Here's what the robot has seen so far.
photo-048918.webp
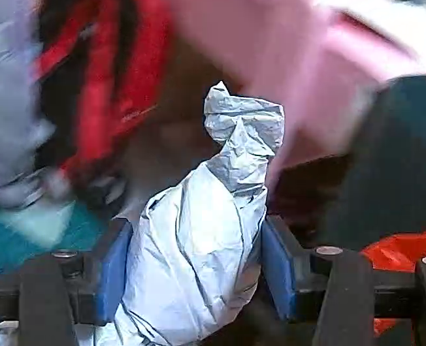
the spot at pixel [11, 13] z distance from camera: 0.60 meters
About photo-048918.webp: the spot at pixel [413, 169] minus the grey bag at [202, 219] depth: 0.21 meters
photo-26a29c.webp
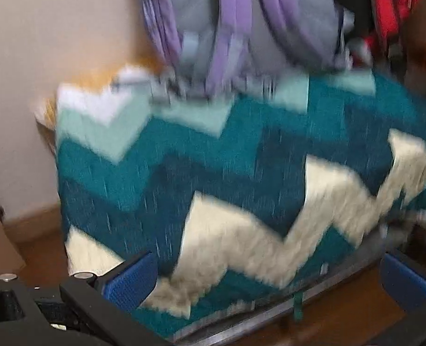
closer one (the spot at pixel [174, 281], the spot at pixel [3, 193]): The spot at pixel [174, 281]
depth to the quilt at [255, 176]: 0.41 meters
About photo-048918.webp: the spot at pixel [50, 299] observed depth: 0.08 meters
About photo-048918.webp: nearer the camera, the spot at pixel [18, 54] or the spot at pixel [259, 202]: The spot at pixel [259, 202]
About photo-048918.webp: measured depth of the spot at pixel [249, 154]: 0.14 meters
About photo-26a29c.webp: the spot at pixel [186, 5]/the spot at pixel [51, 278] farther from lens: The spot at pixel [51, 278]
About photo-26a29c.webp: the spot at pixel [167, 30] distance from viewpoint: 0.55 meters
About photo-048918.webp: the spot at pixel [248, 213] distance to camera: 0.14 meters
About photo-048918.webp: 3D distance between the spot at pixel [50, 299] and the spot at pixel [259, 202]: 0.07 meters
